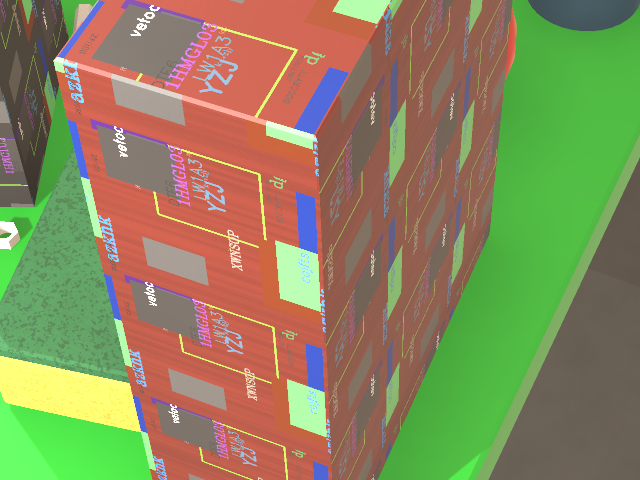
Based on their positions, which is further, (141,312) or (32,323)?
(32,323)

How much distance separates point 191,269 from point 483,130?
0.495ft

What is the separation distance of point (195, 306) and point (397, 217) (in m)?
0.063

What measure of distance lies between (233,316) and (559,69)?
280 millimetres

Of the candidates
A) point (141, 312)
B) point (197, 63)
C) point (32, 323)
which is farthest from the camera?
point (32, 323)

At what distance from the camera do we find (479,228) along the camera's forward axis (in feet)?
1.837

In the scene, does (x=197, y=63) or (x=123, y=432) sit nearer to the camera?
(x=197, y=63)

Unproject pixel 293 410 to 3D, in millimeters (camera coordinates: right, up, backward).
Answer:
(-7, -48, -430)

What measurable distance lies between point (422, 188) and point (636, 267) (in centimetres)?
103.1

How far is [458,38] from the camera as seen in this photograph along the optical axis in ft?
1.416

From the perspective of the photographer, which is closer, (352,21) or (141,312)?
(352,21)

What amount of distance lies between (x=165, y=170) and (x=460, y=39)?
0.111 metres

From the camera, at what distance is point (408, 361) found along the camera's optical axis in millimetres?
509

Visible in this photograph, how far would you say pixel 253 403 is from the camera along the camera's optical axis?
436 millimetres

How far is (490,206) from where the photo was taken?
568 millimetres

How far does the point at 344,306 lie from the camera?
40.1 cm

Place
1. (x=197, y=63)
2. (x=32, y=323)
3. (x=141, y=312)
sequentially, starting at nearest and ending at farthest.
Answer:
1. (x=197, y=63)
2. (x=141, y=312)
3. (x=32, y=323)

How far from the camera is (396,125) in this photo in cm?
39.5

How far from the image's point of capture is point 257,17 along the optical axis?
0.355 meters

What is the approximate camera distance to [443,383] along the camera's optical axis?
0.545 m

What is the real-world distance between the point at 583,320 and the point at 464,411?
2.918ft

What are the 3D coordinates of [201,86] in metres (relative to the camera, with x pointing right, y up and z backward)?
(-0.027, 0.034, -0.342)

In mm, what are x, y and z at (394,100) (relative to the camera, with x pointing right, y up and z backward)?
(19, 35, -385)
